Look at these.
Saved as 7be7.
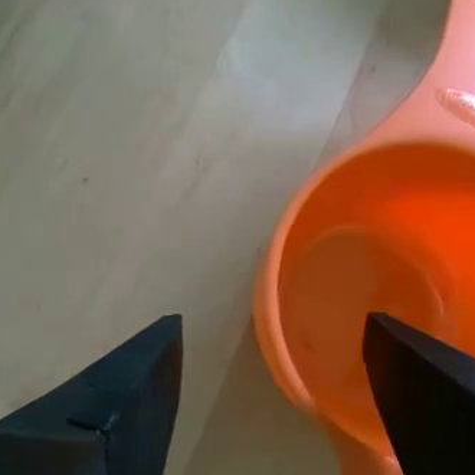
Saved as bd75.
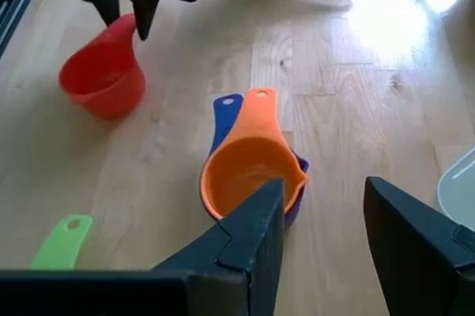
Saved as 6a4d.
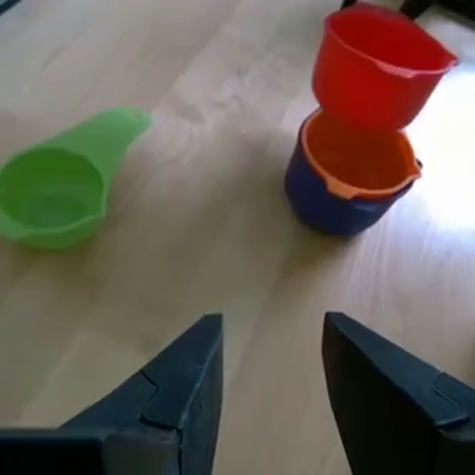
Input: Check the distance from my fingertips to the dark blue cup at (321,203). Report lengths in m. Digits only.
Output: 0.217
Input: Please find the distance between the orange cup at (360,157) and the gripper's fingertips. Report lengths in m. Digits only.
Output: 0.235
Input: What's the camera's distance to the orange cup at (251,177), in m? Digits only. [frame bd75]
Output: 0.316
